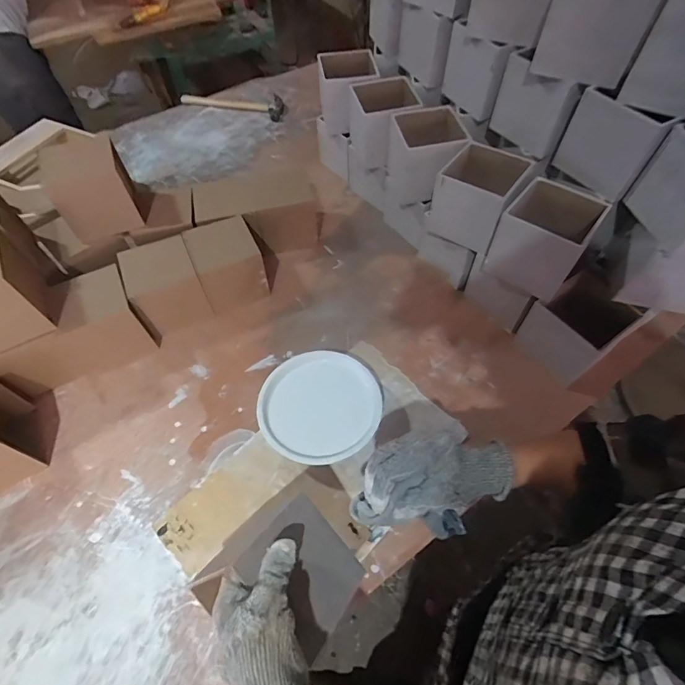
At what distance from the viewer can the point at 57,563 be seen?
526 millimetres

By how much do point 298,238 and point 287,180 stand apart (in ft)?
0.566

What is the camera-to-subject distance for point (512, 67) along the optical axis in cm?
60.2

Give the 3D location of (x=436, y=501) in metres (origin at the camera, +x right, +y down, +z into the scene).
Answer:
(0.087, 0.148, 0.380)

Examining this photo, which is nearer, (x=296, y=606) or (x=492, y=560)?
(x=296, y=606)

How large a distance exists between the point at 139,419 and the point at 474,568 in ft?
3.242

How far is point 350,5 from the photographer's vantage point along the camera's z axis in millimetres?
2187

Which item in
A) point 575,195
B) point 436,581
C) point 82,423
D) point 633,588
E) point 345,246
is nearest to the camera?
point 633,588

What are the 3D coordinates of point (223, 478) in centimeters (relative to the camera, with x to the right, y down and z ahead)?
(-17.0, 19.5, 58.5)

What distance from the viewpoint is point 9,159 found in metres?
0.814

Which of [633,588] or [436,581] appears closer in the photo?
[633,588]

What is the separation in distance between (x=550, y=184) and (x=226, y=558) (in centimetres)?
66.9

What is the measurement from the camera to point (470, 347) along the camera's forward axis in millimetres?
687

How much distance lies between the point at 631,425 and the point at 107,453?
26.26 inches

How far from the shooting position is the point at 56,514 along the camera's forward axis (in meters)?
0.556

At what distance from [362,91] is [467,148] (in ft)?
0.834

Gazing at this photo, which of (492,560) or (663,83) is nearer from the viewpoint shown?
(663,83)

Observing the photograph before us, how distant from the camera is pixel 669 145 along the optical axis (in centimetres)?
48.5

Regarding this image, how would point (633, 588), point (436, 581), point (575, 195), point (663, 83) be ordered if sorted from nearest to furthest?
point (633, 588) → point (663, 83) → point (575, 195) → point (436, 581)

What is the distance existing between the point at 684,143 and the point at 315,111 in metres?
0.890

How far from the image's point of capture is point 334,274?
2.483ft

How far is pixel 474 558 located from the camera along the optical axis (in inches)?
45.21

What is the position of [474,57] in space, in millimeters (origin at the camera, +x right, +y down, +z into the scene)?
(204, -438, 628)
